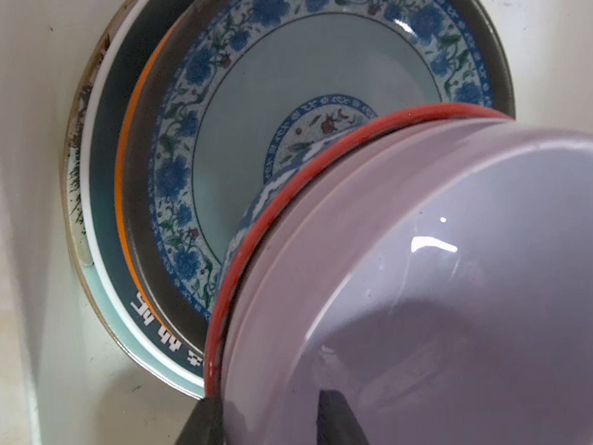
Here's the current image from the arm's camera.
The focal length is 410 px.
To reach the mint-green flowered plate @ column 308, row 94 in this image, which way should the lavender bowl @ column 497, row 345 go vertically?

up

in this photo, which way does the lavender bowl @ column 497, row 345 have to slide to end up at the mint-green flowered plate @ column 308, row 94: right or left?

left

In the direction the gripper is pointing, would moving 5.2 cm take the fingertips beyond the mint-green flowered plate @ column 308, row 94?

No

